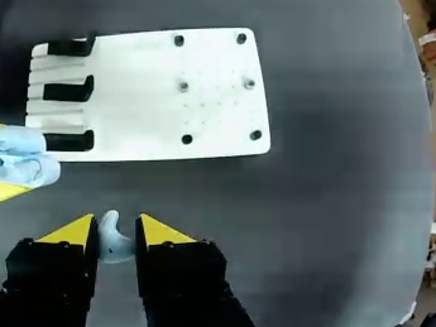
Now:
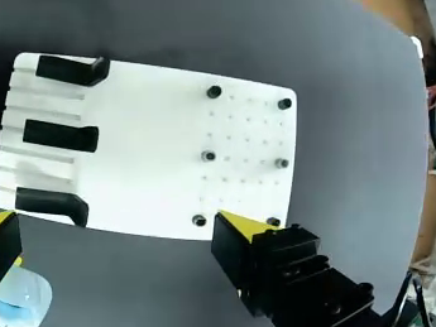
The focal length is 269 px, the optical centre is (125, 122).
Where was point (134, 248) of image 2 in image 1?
[139, 172]
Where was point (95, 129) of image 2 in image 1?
[91, 77]
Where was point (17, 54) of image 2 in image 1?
[33, 47]
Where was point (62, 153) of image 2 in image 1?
[74, 106]
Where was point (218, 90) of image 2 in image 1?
[181, 39]
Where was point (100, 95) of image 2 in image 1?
[95, 60]
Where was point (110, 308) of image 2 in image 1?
[128, 235]
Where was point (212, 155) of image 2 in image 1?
[187, 87]
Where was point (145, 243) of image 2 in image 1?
[147, 166]
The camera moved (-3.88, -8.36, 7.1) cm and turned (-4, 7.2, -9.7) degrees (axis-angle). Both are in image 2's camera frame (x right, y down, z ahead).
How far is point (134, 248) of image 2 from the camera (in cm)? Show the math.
In image 1: (139, 172)
Lens distortion: too large to triangulate
Estimated depth ≈ 23.3 cm
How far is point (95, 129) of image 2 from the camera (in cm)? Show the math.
In image 1: (91, 77)
Lens distortion: small
With the camera's turn undone = (91, 77) rotated by (4, -7.2, 9.7) degrees = (65, 48)
Shift in y = 48 - 129 = -81 px
Pixels from centre = 48 - 122 = -74 px
Depth = (focal length × move down - pixels from centre × move ahead) / shift = (269 × (-8.36) - (-74) × 7.1) / (-81) = (-2248.84 - (-525.4)) / (-81) = -1723.44 / (-81) = 21.3 cm
